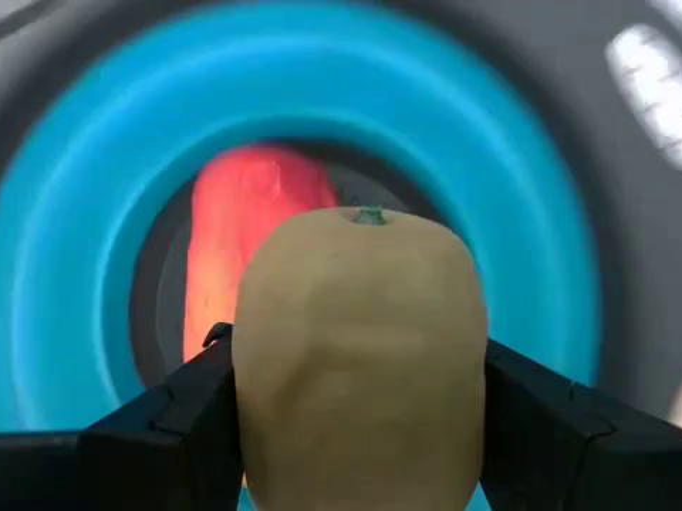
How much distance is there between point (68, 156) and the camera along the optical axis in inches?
5.91

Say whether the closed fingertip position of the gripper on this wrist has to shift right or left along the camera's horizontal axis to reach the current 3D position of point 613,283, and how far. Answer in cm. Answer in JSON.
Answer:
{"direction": "right", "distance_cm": 5.9}

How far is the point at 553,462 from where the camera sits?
0.068 meters

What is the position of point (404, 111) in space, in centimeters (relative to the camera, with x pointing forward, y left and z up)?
(14.8, -2.0, 4.6)

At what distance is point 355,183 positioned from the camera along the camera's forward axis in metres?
0.185

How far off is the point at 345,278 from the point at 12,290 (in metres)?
0.131

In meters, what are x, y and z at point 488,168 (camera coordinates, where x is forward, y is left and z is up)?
(0.137, -0.042, 0.025)

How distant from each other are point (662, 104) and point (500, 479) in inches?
3.42

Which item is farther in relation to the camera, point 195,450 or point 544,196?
point 544,196

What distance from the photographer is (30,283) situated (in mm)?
149

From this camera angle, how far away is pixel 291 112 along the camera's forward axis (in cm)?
16.4

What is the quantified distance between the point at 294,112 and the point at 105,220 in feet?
0.270

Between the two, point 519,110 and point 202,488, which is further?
point 519,110

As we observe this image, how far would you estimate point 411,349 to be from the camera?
74 millimetres

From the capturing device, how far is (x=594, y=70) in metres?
0.108

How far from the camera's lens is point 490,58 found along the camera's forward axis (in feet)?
0.391

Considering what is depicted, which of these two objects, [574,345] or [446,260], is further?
[574,345]

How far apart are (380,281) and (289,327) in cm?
1.6

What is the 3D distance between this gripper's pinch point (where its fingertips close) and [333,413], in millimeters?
37

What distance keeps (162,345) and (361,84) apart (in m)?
0.134

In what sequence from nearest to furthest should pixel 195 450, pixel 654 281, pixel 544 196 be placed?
pixel 195 450 → pixel 654 281 → pixel 544 196

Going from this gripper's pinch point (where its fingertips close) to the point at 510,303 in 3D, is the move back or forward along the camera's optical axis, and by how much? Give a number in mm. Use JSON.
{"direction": "forward", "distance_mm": 29}

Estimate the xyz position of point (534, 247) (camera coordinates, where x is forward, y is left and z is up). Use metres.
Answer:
(0.129, -0.053, 0.002)

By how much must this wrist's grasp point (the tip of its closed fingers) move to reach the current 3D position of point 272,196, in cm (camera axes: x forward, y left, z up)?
(4.4, 2.5, 4.0)

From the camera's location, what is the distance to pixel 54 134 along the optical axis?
14.4 cm

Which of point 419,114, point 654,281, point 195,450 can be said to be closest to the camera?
point 195,450

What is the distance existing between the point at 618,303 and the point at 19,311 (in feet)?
0.572
